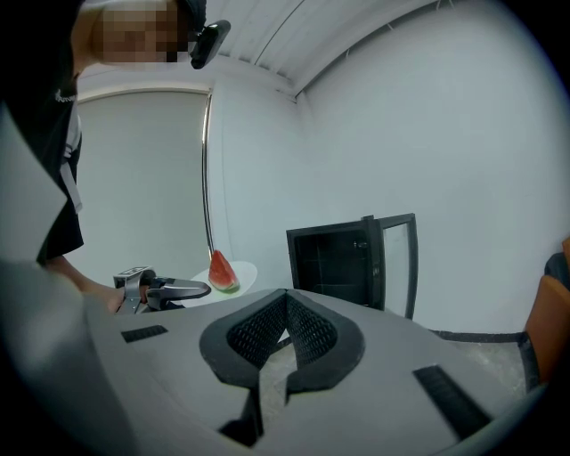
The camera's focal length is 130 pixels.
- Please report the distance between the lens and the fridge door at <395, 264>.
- 49 cm
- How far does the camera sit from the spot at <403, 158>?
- 76 cm
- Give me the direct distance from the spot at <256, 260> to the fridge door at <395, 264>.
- 84 cm
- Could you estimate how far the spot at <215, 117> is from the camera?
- 85 cm
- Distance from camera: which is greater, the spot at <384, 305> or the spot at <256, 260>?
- the spot at <256, 260>
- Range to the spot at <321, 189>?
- 135 cm
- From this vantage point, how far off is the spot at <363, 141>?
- 97 cm
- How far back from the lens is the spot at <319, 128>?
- 125 cm
